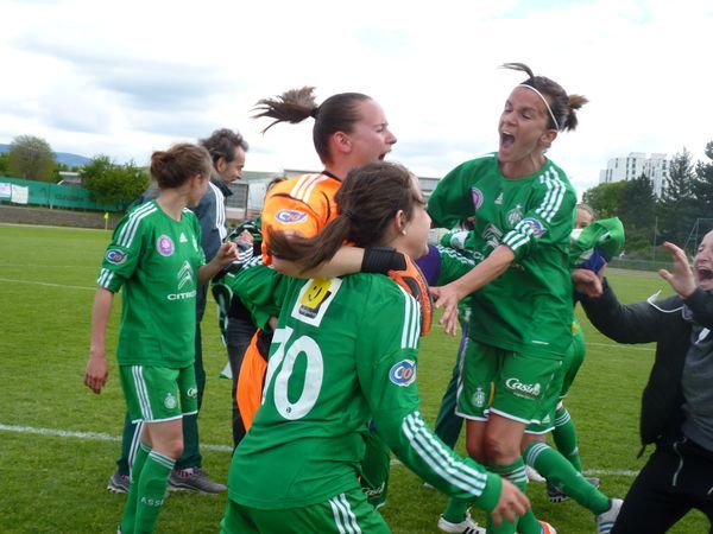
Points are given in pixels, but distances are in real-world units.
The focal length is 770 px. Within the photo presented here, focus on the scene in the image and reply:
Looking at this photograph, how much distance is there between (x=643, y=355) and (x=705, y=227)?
35.5m

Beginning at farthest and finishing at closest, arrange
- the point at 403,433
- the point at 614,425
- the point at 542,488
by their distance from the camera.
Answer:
the point at 614,425 > the point at 542,488 > the point at 403,433

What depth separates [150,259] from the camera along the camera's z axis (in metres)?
4.07

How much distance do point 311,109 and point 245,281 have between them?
843mm

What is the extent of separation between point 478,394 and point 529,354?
1.17ft

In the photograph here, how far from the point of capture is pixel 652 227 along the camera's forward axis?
66.0m

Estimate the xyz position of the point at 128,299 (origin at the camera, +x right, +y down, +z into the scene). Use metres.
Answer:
(-1.21, 0.17, 4.11)

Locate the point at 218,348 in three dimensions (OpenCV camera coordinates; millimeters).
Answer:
(-1817, 1068, 10148)

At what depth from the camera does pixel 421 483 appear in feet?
17.6

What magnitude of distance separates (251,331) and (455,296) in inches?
88.7

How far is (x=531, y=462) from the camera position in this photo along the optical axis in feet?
13.9

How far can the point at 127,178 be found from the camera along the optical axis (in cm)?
6731

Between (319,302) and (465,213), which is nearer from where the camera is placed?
(319,302)

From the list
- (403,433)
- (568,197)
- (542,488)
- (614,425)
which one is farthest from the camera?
(614,425)

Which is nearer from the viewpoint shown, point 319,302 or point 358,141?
point 319,302

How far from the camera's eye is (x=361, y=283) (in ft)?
7.79

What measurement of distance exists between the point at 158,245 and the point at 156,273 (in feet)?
0.50

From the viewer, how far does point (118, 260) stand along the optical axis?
13.0 feet

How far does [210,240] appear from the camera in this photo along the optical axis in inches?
211

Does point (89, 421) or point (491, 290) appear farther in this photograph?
point (89, 421)

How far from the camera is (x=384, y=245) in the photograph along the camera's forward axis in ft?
8.33

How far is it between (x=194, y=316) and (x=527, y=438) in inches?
79.6

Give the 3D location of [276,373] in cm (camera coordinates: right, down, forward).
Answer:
(-25, 33, 239)
